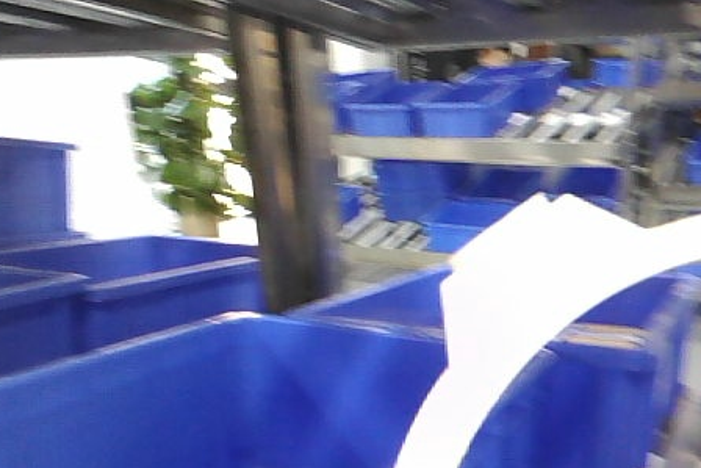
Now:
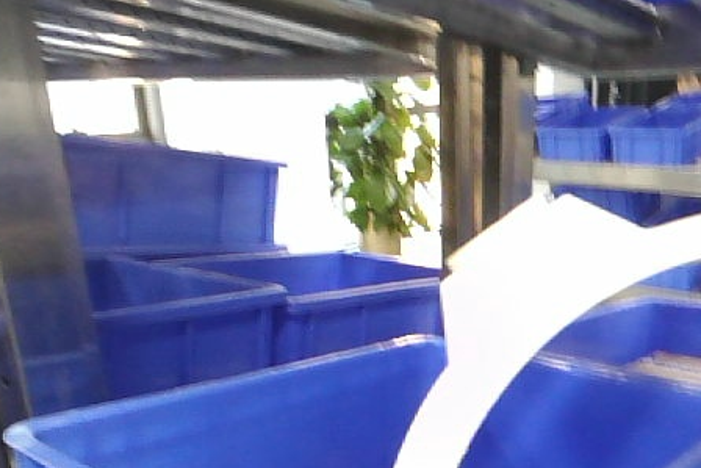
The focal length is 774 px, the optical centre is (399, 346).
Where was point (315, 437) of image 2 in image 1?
[128, 425]
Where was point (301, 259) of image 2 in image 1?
[101, 245]
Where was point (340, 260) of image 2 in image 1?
[145, 244]
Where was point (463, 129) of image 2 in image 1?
[259, 105]
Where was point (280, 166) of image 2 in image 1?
[69, 148]
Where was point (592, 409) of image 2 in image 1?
[405, 368]
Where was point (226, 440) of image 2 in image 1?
[25, 437]
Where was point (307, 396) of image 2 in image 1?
[115, 384]
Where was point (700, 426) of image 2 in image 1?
hidden
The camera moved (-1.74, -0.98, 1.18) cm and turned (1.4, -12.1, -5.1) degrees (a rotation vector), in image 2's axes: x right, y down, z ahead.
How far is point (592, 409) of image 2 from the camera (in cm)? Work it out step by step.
In image 1: (405, 368)
Lens distortion: small
Corrected for the turn = (405, 368) rotated by (-1.4, 12.1, 5.1) degrees = (568, 396)
Disparity in x = 568 - 592 = -24 px
Pixels from centre = 568 - 399 = 169 px
Depth = (focal length × move right - pixels from centre × move ahead) / disparity = (774 × (-1.74) - 169 × 1.18) / (-24) = (-1346.76 - 199.42) / (-24) = -1546.18 / (-24) = 64.4 cm
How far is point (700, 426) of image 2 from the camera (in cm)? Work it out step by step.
In image 1: hidden, so can't triangulate
Estimated depth ≈ 58.9 cm
